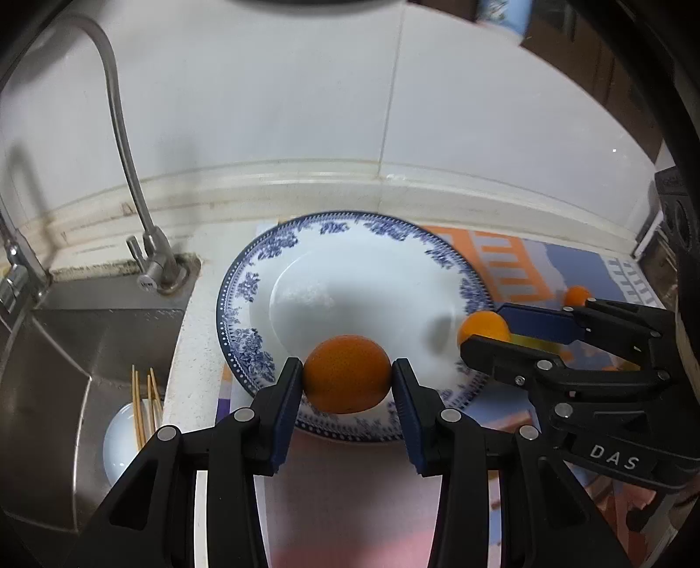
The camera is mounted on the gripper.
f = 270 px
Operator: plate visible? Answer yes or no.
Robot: Yes
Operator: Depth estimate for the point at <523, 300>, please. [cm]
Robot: 23.1
